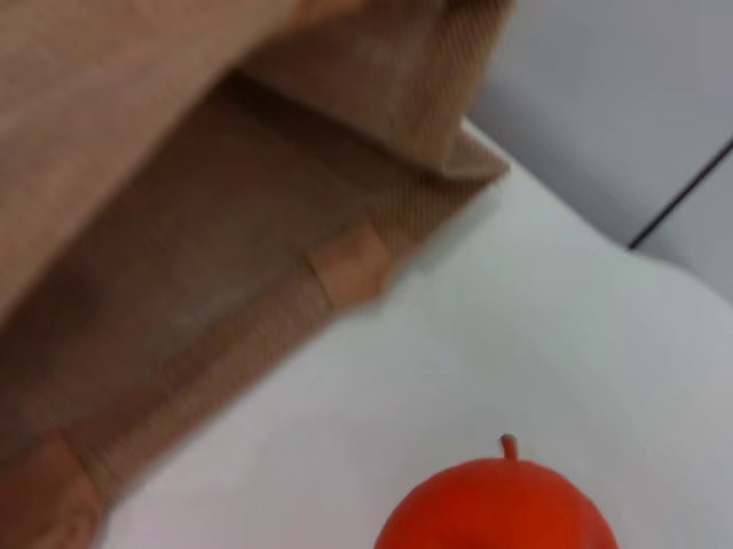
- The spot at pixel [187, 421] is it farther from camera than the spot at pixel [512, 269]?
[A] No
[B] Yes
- A
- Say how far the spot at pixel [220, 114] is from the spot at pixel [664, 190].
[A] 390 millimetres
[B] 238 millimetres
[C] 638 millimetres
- B
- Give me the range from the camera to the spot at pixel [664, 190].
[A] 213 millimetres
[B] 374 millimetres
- B
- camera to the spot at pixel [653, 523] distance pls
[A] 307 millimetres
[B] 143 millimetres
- A
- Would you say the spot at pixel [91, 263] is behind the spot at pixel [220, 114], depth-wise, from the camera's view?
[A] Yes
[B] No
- B
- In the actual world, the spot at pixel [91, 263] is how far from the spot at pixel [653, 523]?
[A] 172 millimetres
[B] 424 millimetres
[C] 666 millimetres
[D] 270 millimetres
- D
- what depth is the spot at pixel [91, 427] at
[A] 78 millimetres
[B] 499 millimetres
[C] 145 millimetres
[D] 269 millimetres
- D
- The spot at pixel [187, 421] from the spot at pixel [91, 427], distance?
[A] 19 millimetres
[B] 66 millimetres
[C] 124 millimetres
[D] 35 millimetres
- D
